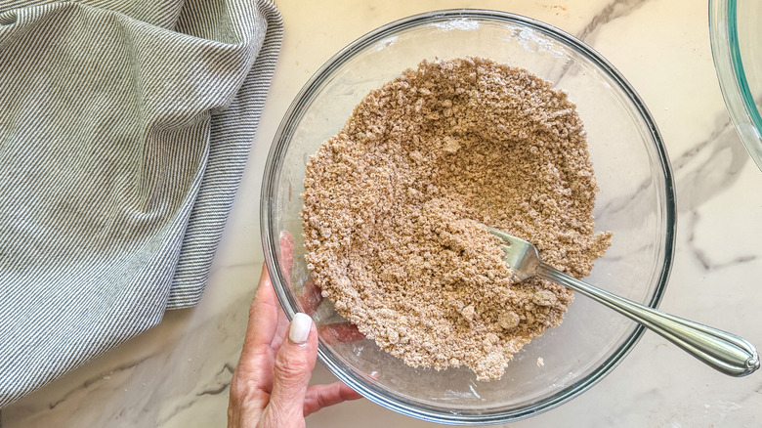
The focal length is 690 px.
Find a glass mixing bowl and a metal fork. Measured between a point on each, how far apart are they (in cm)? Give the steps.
Glass mixing bowl: at (613, 212), depth ≈ 42.8 cm
Metal fork: at (656, 320), depth ≈ 36.2 cm
Offset across the image ≈ 5.7 cm
Depth offset = 42.8 - 36.2 = 6.6 cm
Distance = sqrt(offset across the image^2 + depth offset^2) = sqrt(5.7^2 + 6.6^2) = 8.7 cm
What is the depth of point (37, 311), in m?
0.44
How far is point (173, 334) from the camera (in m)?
0.46
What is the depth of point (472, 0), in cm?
45.2
